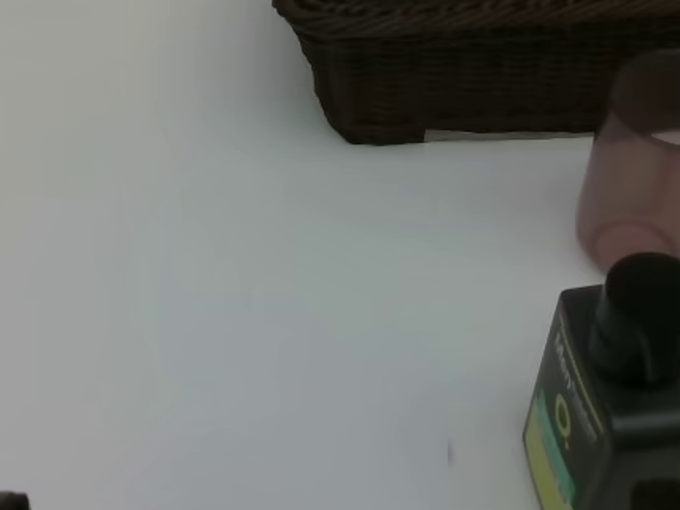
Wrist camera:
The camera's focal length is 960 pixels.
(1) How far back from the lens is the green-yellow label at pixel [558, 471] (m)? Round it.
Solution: 0.37 meters
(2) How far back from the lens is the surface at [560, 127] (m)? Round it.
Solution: 0.55 meters
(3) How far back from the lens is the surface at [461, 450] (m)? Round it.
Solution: 0.42 meters
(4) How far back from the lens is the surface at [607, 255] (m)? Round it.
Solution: 0.48 meters
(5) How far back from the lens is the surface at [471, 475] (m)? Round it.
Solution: 0.41 meters
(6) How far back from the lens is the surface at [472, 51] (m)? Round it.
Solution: 0.49 meters
